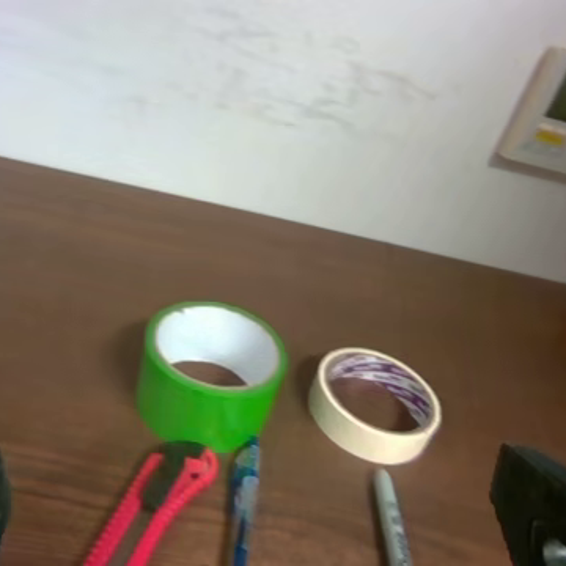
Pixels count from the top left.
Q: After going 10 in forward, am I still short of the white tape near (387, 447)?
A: no
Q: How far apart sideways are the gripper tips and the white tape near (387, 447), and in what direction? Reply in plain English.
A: Measured left/right from the fingertips, the white tape near (387, 447) sits 84 mm right.
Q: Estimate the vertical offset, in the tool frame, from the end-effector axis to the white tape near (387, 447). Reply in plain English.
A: The gripper's vertical error to the white tape near (387, 447), expressed in its own frame, is 163 mm down.
